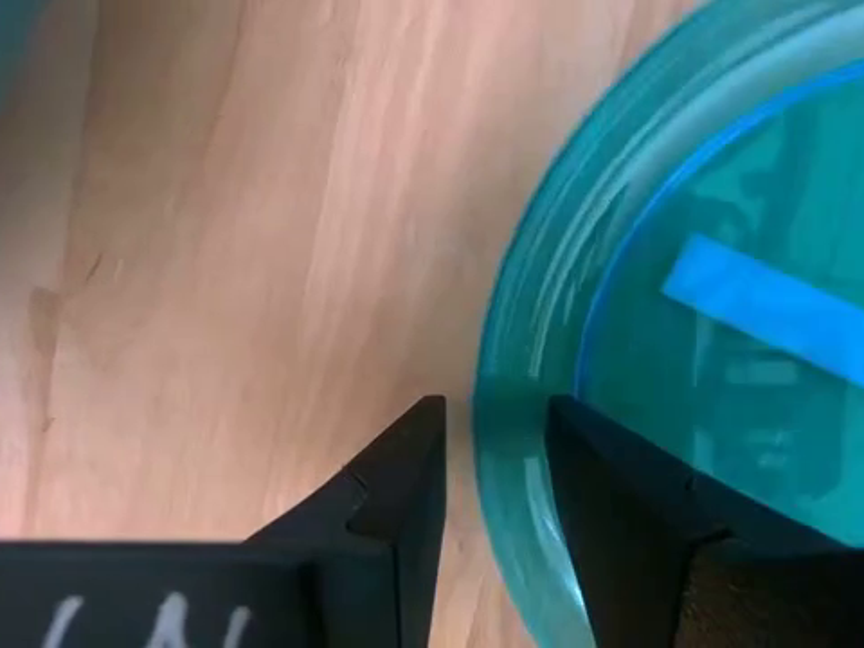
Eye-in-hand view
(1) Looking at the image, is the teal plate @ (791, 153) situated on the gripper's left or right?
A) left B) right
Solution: B
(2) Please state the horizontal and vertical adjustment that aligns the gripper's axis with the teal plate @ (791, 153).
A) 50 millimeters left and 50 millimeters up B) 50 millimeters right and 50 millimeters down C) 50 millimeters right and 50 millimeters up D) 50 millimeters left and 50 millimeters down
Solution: C
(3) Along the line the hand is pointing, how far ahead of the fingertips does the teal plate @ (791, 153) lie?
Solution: 8 millimeters
